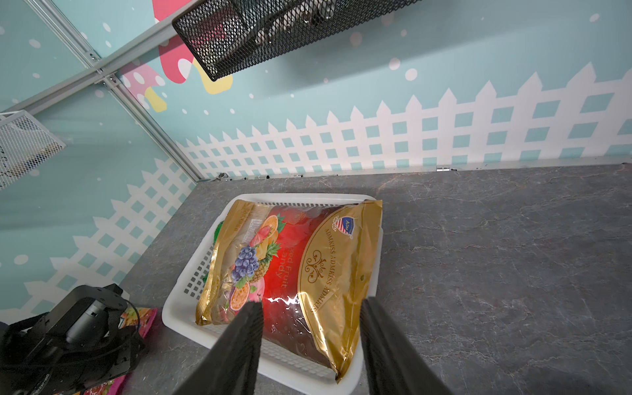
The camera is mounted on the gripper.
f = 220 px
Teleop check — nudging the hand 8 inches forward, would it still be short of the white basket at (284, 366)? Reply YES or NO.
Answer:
NO
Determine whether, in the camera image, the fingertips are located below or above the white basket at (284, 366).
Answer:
above
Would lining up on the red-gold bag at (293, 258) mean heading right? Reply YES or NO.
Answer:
NO
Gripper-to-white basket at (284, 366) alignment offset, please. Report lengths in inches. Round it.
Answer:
left: 1 inch; down: 8 inches
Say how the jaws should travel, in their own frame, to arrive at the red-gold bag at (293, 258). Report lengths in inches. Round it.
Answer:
left: 1 inch, down: 5 inches, forward: 7 inches
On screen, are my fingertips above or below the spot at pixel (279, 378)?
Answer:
above
